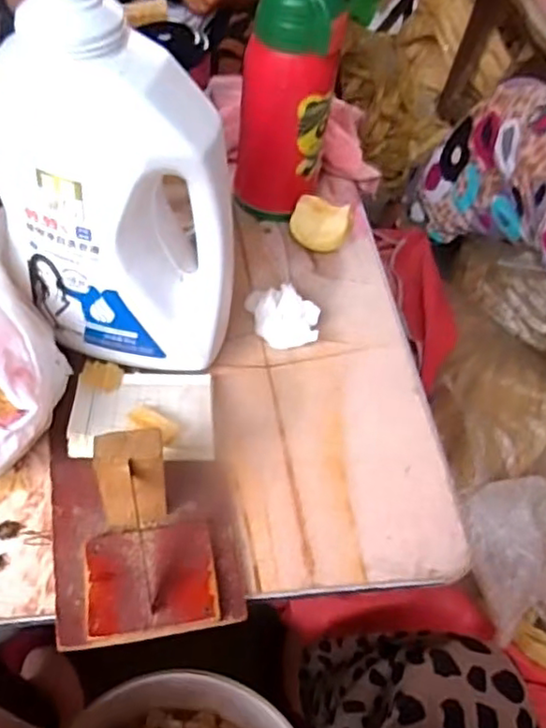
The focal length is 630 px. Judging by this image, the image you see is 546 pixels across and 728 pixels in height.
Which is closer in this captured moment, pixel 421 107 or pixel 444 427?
pixel 444 427

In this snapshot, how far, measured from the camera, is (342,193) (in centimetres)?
67.9

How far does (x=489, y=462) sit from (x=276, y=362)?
403mm

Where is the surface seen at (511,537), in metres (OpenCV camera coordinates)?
(0.266, 0.195, 0.716)

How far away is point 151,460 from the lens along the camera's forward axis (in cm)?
35.0

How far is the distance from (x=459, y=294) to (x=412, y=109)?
1.720 feet

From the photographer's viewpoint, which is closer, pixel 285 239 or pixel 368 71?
pixel 285 239

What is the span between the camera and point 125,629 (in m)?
0.366

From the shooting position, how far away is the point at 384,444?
1.618 ft

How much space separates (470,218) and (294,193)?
0.529 metres

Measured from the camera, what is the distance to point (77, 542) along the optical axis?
1.331 ft

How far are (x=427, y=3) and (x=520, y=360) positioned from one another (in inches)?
36.10

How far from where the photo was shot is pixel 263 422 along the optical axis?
0.494 meters

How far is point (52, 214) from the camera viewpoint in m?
0.380

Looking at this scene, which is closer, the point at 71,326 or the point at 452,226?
the point at 71,326

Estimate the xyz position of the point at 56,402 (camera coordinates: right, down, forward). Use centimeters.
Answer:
(-15.5, 2.8, 44.0)

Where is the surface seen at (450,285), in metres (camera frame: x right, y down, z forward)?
(0.322, -0.141, 1.184)

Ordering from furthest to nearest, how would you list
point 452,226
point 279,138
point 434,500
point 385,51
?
point 385,51 > point 452,226 > point 279,138 > point 434,500

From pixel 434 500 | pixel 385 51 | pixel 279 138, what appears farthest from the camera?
pixel 385 51

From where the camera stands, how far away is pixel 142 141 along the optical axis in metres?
0.341

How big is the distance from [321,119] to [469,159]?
506 millimetres

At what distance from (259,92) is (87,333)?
0.848ft

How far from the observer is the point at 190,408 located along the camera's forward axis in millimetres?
464
